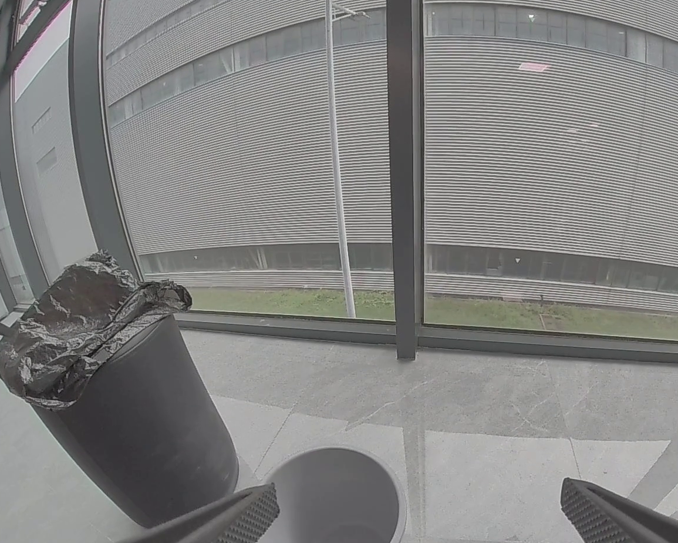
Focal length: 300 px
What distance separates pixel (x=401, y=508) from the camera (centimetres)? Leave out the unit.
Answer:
33.3
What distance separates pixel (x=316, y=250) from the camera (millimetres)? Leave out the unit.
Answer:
1106
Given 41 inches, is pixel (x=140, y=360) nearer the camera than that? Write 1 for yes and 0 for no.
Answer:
1
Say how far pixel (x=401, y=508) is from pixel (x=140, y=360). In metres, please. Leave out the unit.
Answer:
0.470
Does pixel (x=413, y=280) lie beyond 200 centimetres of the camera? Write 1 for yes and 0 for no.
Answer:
0
